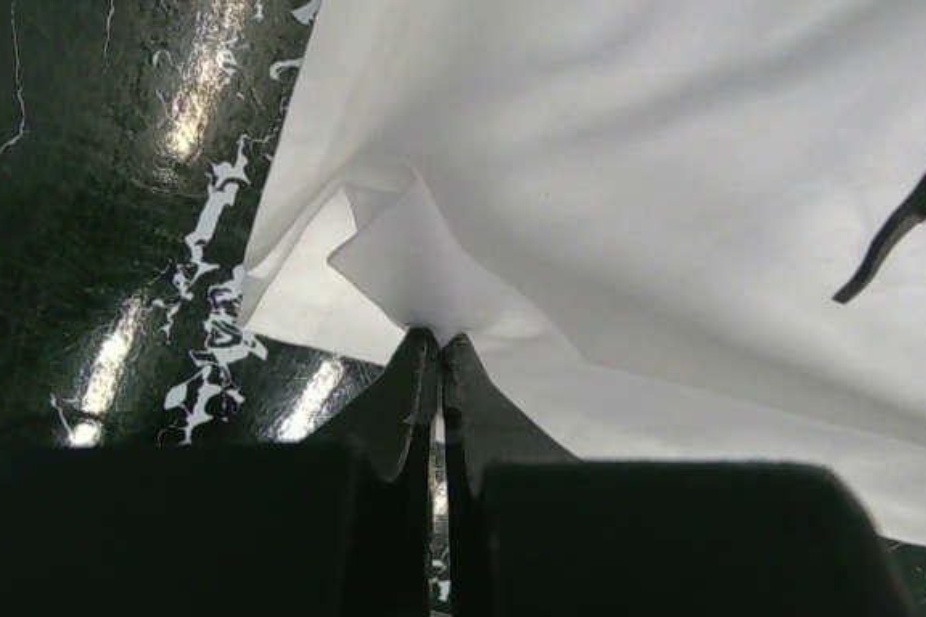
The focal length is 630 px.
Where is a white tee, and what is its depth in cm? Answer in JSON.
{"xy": [614, 116], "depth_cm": 18.9}
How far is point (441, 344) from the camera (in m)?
0.133
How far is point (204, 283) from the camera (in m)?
0.216
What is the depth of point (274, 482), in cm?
3.3
